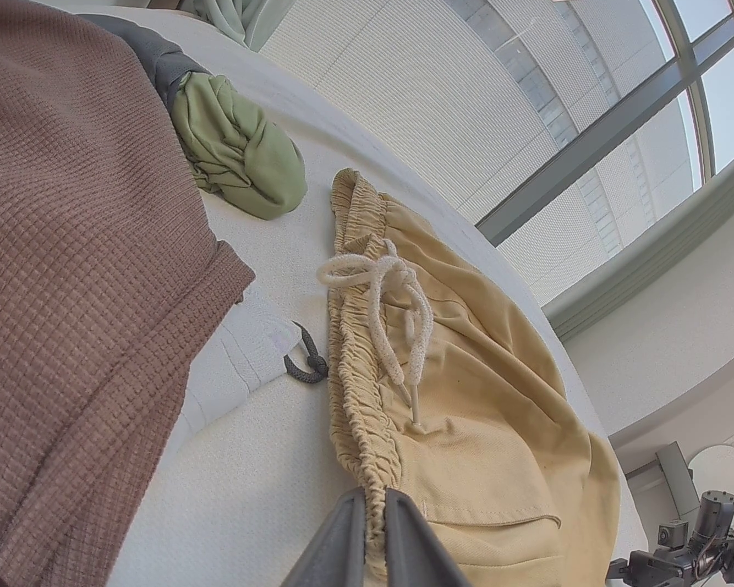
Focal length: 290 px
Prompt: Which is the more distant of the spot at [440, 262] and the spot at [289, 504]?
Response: the spot at [440, 262]

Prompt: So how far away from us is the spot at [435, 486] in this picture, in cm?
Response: 10.3 centimetres

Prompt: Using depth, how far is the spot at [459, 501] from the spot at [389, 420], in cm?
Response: 5.0 centimetres

